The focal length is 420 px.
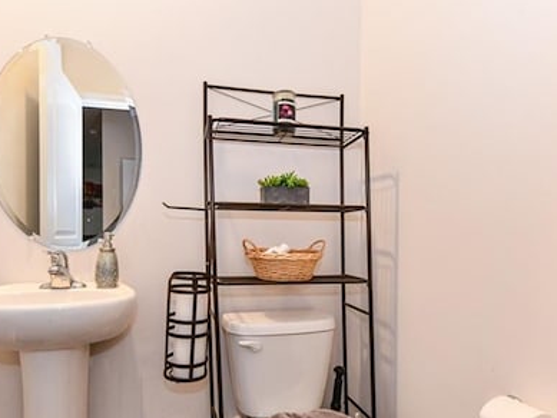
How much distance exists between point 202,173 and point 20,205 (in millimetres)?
621

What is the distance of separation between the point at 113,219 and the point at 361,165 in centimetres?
96

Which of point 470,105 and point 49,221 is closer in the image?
point 470,105

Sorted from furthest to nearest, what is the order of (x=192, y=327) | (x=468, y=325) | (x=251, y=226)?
(x=251, y=226) > (x=192, y=327) > (x=468, y=325)

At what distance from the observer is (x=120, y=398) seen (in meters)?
1.41

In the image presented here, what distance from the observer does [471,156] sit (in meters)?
1.12

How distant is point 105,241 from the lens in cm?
134

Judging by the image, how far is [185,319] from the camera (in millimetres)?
1332

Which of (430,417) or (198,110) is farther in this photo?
(198,110)

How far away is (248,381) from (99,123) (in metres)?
1.02

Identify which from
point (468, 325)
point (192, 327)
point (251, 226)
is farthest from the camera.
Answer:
point (251, 226)

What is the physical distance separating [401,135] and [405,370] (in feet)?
2.53

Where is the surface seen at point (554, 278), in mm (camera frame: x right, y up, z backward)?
(565, -145, -889)

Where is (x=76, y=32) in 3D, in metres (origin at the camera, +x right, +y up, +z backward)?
(-0.70, 0.60, -1.43)

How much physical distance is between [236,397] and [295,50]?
50.8 inches

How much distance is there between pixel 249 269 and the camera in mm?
1558

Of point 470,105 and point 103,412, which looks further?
point 103,412

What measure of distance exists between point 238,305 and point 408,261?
626 millimetres

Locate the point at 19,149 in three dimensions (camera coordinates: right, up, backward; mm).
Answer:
(-883, 200, -1378)

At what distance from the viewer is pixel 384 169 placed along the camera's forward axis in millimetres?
1520

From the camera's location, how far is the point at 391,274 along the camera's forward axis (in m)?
1.46

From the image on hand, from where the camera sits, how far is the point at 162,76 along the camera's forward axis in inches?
58.9

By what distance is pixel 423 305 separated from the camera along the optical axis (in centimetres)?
129
